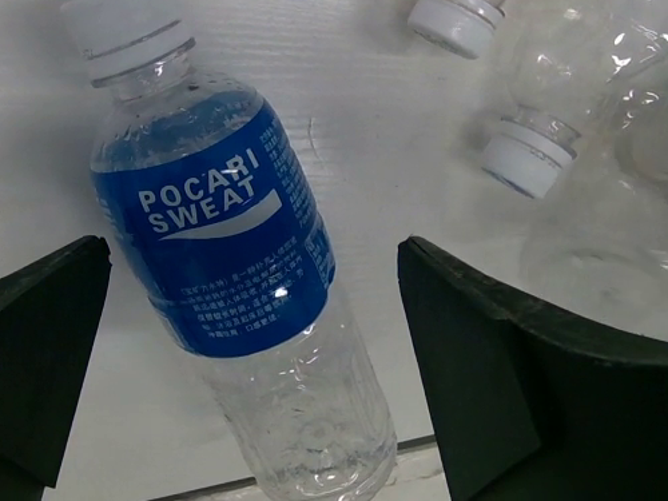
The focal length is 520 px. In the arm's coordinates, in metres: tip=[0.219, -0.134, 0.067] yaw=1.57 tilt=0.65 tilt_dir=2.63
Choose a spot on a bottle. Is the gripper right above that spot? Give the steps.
Bottle: pixel (206, 197)
Going straight down, the gripper lands at: (253, 244)
Error right in the picture ≈ -0.013 m
Error up in the picture ≈ 0.017 m
Picture right, in the arm's axes = (cos(yaw), sin(yaw)) = (cos(1.57), sin(1.57)) = (0.001, 1.000)
Picture up, in the arm's axes = (-sin(yaw), cos(yaw)) = (-1.000, 0.001)
Move = error right × picture right + error up × picture up = -0.013 × (0.001, 1.000) + 0.017 × (-1.000, 0.001) = (-0.017, -0.013) m
Goal = tip + move = (0.219, -0.134) + (-0.017, -0.013) = (0.202, -0.147) m
Distance to move = √((-0.017)² + (-0.013)²) = 0.021 m
Lined up (within 0.02 m)? 0.021 ≥ 0.02, so no
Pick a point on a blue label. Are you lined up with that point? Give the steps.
Blue label: pixel (221, 230)
Going straight down, the gripper lands at: (253, 244)
Error right in the picture ≈ -0.010 m
Error up in the picture ≈ 0.007 m
Picture right, in the arm's axes = (cos(yaw), sin(yaw)) = (cos(1.57), sin(1.57)) = (0.001, 1.000)
Picture up, in the arm's axes = (-sin(yaw), cos(yaw)) = (-1.000, 0.001)
Move = error right × picture right + error up × picture up = -0.010 × (0.001, 1.000) + 0.007 × (-1.000, 0.001) = (-0.007, -0.010) m
Goal = tip + move = (0.219, -0.134) + (-0.007, -0.010) = (0.212, -0.144) m
Distance to move = √((-0.007)² + (-0.010)²) = 0.012 m
Lined up (within 0.02 m)? 0.012 < 0.02, so yes
